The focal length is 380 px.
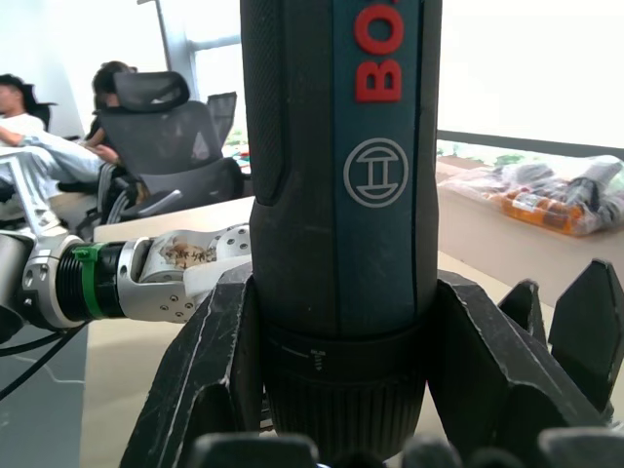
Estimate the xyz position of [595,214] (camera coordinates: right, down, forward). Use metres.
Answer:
(0.351, -0.019, 0.473)

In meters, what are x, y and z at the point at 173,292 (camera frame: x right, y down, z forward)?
(-0.093, 0.042, 0.254)

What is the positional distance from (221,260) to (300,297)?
0.178m

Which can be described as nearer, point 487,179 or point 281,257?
point 281,257

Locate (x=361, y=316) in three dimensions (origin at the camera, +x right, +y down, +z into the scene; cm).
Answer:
(0.9, 1.5, 6.9)

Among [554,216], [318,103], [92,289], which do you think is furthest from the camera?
[554,216]

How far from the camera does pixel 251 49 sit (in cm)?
6.5

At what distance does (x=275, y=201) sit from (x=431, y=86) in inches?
1.29

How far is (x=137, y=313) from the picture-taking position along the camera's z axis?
0.857ft

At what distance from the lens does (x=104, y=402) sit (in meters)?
0.276

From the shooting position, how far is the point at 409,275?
6.9 centimetres

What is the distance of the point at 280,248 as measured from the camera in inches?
2.72

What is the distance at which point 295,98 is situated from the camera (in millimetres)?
62

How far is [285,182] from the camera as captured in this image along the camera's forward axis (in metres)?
0.066

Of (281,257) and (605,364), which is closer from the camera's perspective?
(281,257)

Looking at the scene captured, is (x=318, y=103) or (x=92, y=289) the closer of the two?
(x=318, y=103)

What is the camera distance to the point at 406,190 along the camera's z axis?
6.5 centimetres

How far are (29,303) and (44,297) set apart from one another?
1.2cm

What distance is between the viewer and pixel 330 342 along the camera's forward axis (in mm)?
70

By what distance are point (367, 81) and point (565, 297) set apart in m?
0.132

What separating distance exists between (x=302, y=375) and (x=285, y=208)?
0.033m

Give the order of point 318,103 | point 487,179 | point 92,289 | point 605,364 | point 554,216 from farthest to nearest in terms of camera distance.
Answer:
point 487,179, point 554,216, point 92,289, point 605,364, point 318,103

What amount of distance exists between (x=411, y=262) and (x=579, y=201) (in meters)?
0.521
